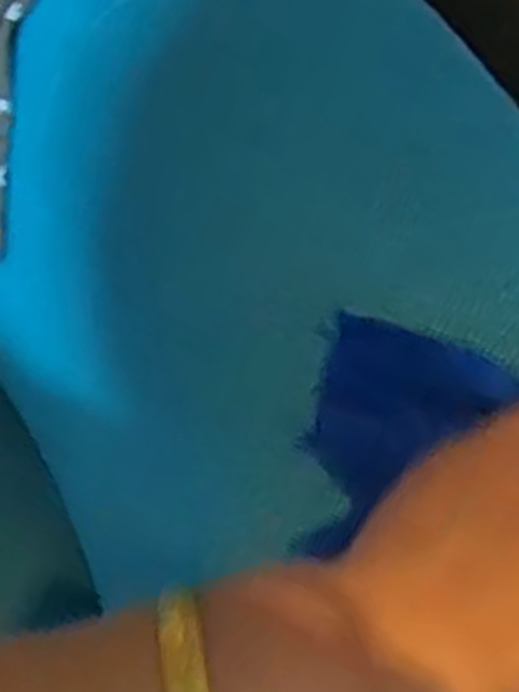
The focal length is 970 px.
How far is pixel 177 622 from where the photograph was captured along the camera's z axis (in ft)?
0.803

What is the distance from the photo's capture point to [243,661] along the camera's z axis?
0.239 m

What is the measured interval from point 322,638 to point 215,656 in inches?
1.06

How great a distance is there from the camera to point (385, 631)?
0.244 meters

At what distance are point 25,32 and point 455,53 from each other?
0.230 m

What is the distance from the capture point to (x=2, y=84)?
1.806 ft

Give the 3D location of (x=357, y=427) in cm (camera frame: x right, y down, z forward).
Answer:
(3.2, 2.8, 33.0)

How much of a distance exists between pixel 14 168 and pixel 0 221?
0.042m

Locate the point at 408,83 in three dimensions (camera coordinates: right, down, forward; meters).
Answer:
(0.070, -0.125, 0.485)

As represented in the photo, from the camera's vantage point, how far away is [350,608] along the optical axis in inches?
9.71

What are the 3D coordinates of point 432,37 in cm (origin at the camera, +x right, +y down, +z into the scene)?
(7.9, -14.3, 47.4)

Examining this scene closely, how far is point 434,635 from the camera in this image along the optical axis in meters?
0.244

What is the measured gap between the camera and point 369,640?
0.243 m

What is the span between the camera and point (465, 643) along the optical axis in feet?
0.798

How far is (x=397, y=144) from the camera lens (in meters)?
0.494
